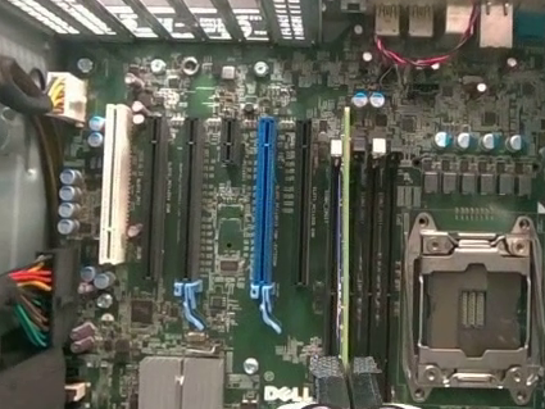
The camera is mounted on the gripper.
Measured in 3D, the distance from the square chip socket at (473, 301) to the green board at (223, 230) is 14 cm.
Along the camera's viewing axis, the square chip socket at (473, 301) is 27 cm out.
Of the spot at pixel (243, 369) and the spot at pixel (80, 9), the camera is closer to the spot at pixel (80, 9).
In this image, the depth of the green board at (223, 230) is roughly 29 cm.
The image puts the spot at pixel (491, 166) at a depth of 27 cm.
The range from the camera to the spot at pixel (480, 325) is 27 cm.
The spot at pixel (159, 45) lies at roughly 29 cm from the camera.
